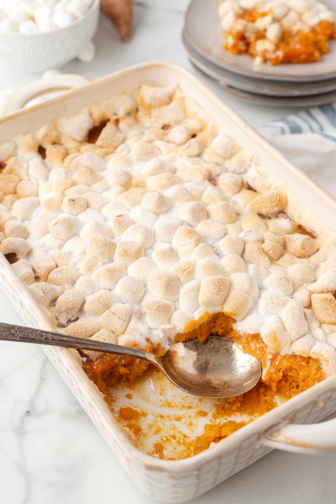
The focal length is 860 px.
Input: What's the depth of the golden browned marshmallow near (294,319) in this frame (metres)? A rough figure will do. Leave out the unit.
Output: 0.47
